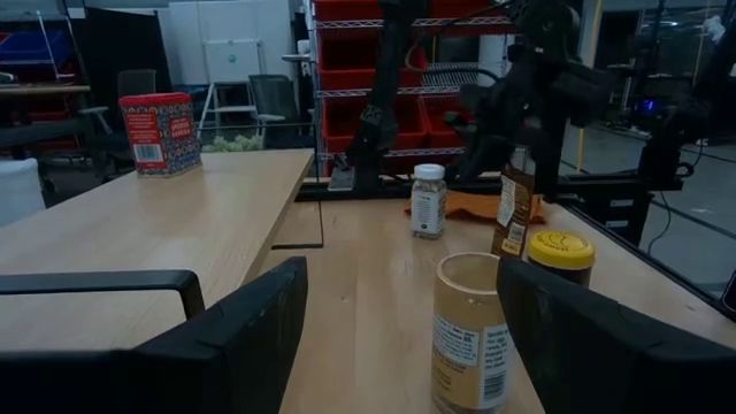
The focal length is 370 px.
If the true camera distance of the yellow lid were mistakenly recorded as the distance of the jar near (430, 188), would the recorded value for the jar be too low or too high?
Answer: too low
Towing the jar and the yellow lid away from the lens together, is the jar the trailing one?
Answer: no
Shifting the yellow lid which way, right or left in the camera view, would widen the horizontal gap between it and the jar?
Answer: right
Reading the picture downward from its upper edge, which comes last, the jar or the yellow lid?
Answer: the yellow lid
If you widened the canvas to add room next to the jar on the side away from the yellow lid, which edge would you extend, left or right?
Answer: left
